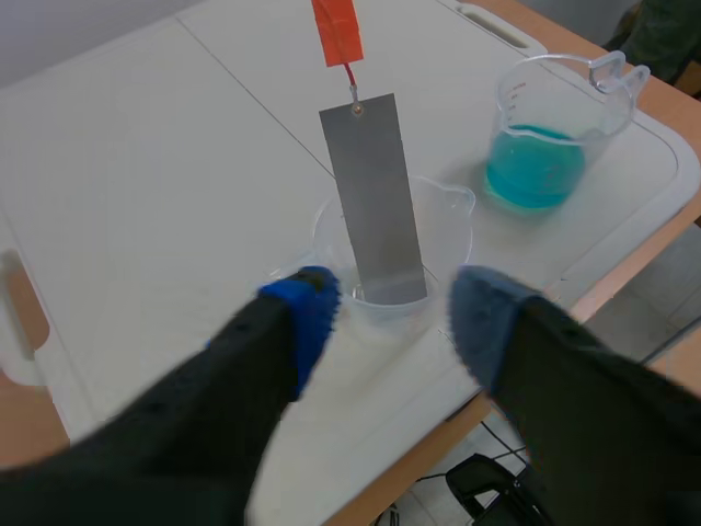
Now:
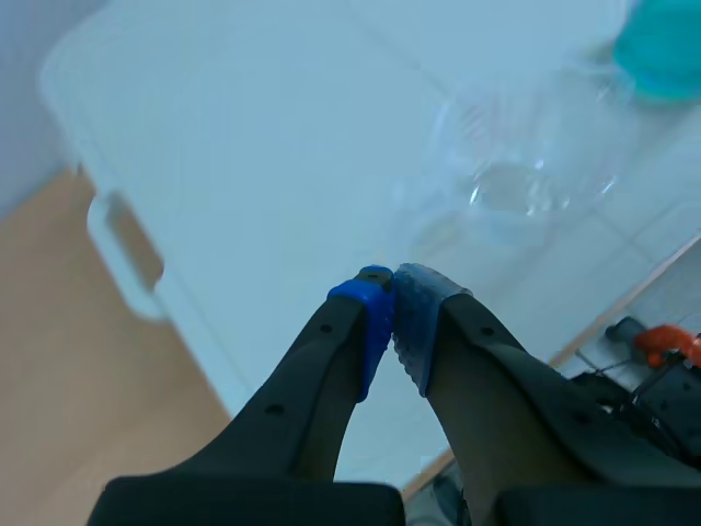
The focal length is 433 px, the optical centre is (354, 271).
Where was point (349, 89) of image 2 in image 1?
[261, 177]
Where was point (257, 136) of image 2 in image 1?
[168, 211]
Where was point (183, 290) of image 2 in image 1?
[66, 358]
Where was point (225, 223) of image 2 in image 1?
[122, 292]
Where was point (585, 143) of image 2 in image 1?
[460, 244]
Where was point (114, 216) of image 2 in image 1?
[6, 275]
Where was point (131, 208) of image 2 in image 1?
[27, 270]
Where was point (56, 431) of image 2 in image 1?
out of view
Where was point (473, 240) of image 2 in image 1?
[357, 325]
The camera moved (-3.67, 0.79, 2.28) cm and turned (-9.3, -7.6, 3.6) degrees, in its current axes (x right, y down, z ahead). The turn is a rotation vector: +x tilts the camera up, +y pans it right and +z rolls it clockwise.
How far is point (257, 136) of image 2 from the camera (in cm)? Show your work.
Same point in image 1: (168, 211)
Lens distortion: small
Without the rotation = (168, 211) rotated by (9.3, 7.6, -3.6) degrees = (222, 152)
Shift in x = 222 - 257 = -35 px
Pixels from centre = 222 - 354 = -132 px
Depth = (focal length × move right - pixels from centre × move ahead) / shift = (433 × (-3.67) - (-132) × 2.28) / (-35) = (-1589.11 - (-300.96)) / (-35) = -1288.15 / (-35) = 36.8 cm
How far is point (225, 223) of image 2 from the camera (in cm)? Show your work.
Same point in image 1: (122, 292)
Lens distortion: small
Without the rotation = (122, 292) rotated by (9.3, 7.6, -3.6) degrees = (190, 234)
Shift in x = 190 - 225 = -35 px
Pixels from centre = 190 - 354 = -164 px
Depth = (focal length × move right - pixels from centre × move ahead) / shift = (433 × (-3.67) - (-164) × 2.28) / (-35) = (-1589.11 - (-373.92)) / (-35) = -1215.19 / (-35) = 34.7 cm
